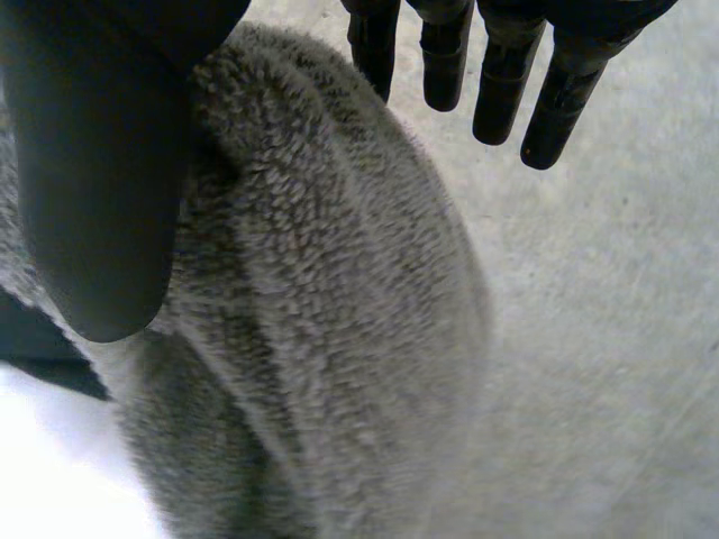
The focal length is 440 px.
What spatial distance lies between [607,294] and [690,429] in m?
0.291

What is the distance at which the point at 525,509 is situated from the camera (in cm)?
79.6

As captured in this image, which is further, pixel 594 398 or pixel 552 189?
pixel 594 398

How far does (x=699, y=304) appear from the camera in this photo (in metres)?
0.645

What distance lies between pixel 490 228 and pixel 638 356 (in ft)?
1.036

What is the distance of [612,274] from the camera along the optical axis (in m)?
0.640

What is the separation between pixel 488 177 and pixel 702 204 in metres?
0.294

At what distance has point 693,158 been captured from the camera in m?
0.581

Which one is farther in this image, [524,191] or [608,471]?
[608,471]

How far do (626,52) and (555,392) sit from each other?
0.500 meters

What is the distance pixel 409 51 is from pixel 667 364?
0.608 m

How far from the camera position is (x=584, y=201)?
0.610 meters

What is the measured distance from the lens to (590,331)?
0.671 metres

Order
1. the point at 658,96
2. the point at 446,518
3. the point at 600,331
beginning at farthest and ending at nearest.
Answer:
the point at 446,518
the point at 600,331
the point at 658,96

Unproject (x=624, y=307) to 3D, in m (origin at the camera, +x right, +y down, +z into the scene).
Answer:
(0.400, 0.062, 0.654)

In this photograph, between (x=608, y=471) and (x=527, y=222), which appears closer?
(x=527, y=222)

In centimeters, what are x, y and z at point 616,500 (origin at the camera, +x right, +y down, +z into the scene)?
(46.0, 41.4, 77.4)

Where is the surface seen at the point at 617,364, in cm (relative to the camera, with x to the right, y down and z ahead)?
(40.9, 15.4, 68.6)

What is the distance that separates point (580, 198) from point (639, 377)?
1.029 ft

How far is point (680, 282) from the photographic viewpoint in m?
0.636

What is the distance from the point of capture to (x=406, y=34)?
0.561m

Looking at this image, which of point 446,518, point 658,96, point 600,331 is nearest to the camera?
point 658,96

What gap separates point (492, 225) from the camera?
63.1cm
